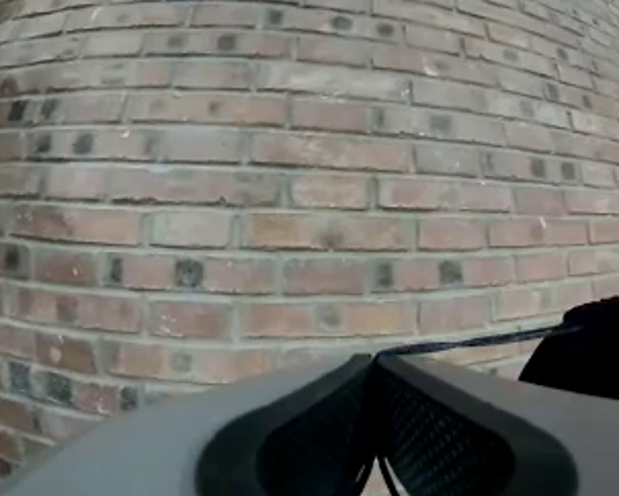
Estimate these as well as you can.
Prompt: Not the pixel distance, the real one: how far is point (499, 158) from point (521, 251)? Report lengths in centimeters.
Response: 16.1

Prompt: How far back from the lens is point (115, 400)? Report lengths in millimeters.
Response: 391

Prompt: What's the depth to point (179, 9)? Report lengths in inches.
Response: 16.8

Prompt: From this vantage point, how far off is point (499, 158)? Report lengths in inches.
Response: 17.2

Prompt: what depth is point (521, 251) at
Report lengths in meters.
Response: 0.433

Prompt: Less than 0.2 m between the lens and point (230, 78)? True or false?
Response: false

